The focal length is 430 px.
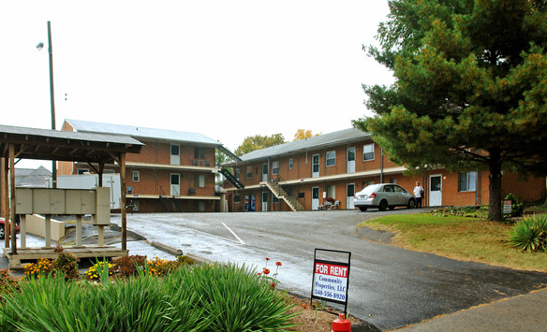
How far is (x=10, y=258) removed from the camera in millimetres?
9268

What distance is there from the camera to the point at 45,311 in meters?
3.93

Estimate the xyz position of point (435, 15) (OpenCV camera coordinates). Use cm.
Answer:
(547, -511, 1450)

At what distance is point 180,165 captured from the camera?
44.4 m

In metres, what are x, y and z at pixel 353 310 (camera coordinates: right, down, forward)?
(1.25, 2.25, 6.68)

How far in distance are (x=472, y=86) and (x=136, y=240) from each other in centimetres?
1163

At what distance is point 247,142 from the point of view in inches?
2892

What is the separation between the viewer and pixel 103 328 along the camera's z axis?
3840mm

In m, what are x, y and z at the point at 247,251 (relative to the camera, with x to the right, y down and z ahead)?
(-0.72, 2.37, 11.90)

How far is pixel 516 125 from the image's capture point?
11.9 meters

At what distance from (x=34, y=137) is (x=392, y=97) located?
11531 millimetres

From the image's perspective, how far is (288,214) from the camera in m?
26.0

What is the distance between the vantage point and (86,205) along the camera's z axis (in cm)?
1049

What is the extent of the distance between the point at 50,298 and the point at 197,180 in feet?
139

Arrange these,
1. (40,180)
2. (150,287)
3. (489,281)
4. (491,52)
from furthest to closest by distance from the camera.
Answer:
(40,180) → (491,52) → (489,281) → (150,287)

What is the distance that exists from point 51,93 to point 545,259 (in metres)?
19.4

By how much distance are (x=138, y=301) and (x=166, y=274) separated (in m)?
2.51

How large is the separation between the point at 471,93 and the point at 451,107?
1511mm

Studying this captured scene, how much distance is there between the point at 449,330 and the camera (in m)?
5.89

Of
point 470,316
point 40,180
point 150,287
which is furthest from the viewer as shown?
point 40,180

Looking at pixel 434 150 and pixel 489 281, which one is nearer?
pixel 489 281

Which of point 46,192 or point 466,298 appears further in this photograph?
point 46,192

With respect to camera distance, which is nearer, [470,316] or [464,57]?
[470,316]
